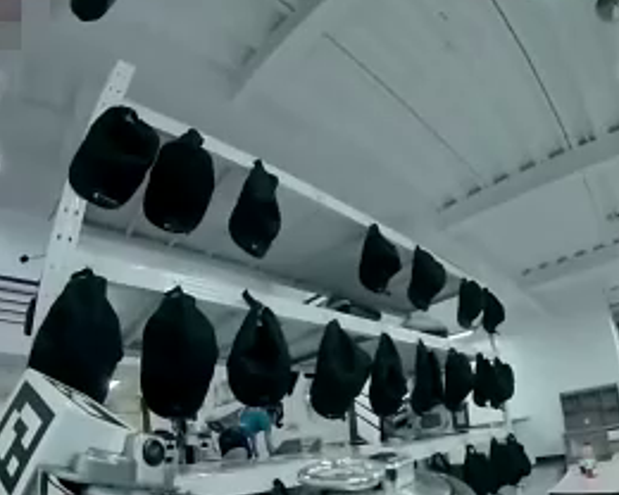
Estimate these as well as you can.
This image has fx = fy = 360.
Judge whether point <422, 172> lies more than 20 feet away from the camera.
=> no
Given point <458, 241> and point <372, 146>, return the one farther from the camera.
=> point <458, 241>
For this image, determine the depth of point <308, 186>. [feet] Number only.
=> 4.0
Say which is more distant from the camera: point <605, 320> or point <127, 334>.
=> point <605, 320>
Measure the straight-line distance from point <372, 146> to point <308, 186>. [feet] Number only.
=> 4.7
